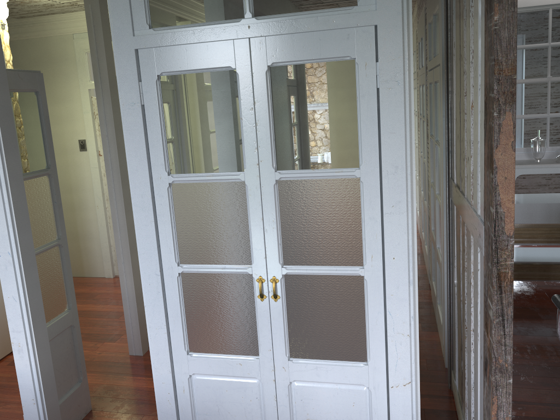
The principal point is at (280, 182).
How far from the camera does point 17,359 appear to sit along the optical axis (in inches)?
101

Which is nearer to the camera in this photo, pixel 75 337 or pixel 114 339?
pixel 75 337

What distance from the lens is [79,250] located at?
5738mm

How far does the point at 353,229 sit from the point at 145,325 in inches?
97.4

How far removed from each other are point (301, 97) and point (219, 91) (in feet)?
1.20

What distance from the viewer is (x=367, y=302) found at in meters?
2.10

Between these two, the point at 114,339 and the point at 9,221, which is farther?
the point at 114,339

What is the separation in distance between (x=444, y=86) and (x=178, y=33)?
162 cm

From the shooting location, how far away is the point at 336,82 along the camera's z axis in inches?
78.0

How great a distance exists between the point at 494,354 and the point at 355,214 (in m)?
0.73

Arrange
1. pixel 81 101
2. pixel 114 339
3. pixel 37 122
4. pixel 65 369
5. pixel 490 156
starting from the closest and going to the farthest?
pixel 490 156, pixel 37 122, pixel 65 369, pixel 114 339, pixel 81 101

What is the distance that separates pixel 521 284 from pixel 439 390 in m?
2.09

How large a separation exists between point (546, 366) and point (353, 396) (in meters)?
1.89

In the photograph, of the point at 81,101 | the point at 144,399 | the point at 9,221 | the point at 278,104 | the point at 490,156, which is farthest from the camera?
the point at 81,101

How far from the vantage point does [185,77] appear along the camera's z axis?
2118 mm

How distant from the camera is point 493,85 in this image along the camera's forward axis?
160cm

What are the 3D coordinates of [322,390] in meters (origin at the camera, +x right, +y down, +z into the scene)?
(0.20, 0.96, 2.24)

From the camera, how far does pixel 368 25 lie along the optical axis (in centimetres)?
190

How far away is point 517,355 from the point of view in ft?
11.4

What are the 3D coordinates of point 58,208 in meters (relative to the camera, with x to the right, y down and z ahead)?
(-1.34, 0.15, 2.92)

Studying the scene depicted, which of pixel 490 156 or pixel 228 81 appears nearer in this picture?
pixel 490 156

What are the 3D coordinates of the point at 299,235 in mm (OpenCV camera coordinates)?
(86, 234, 2134)

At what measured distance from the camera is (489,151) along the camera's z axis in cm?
169
